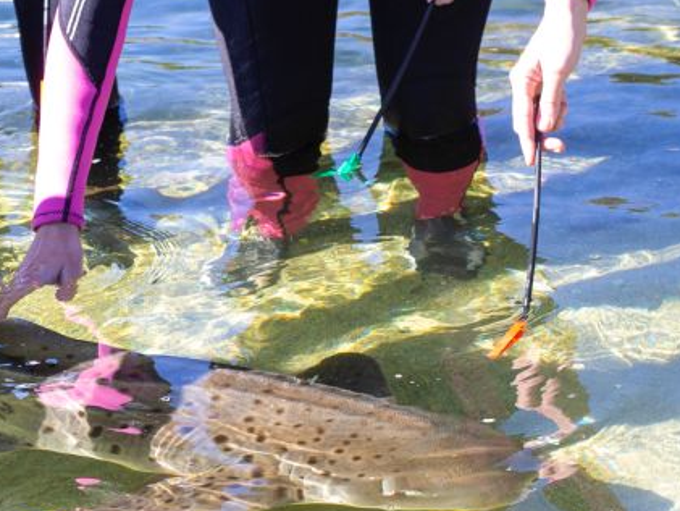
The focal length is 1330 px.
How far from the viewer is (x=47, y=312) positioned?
385 centimetres

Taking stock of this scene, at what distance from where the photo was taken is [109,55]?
3.23 metres

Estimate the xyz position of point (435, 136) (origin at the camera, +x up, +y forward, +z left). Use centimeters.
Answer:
(35, 400, -28)

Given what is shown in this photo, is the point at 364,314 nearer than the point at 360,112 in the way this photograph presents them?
Yes

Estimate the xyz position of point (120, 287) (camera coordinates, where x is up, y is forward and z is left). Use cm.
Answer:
(-10, 414, 69)

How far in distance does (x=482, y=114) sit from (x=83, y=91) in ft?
8.30

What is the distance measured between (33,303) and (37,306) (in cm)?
2

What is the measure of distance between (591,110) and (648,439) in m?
2.40

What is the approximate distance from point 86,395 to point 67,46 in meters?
0.84

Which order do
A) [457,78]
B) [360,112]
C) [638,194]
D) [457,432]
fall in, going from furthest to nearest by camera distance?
[360,112], [638,194], [457,78], [457,432]

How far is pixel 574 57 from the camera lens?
3011 millimetres

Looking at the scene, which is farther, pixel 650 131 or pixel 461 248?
pixel 650 131

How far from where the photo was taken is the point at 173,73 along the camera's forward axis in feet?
19.9

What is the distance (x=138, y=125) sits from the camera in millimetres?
5550

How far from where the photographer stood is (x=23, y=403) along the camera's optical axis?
125 inches

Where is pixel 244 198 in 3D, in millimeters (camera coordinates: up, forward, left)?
(181, 4211, 302)

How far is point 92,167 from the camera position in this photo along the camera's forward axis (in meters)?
4.82

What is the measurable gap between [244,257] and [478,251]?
745 mm

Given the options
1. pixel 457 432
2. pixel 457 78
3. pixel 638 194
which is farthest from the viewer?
pixel 638 194

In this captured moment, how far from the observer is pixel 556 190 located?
4711 millimetres

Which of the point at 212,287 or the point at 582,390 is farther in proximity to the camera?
the point at 212,287

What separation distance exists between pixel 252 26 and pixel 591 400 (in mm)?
1398

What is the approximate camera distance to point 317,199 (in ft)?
14.5
